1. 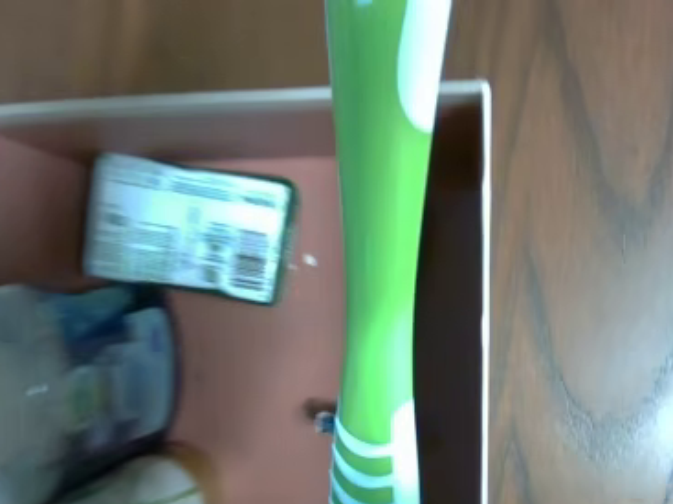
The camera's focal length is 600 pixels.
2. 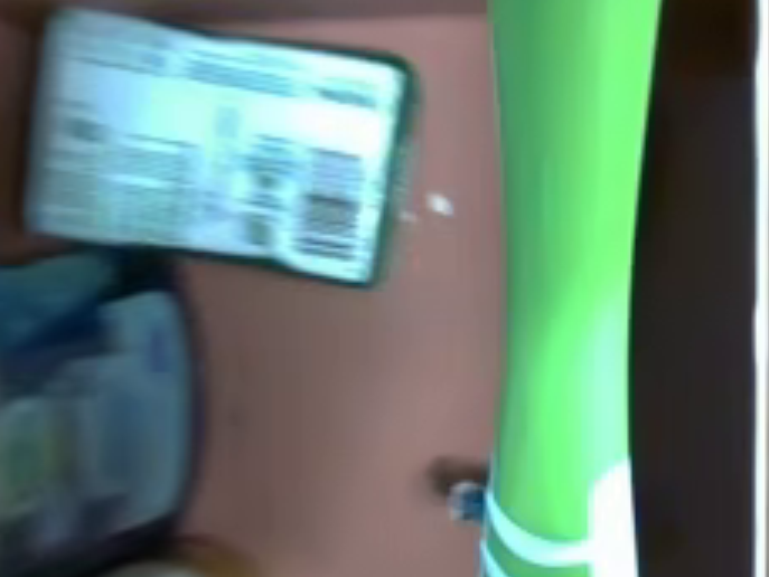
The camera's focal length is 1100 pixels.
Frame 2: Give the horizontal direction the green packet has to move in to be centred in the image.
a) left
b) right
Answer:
b
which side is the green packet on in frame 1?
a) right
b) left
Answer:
b
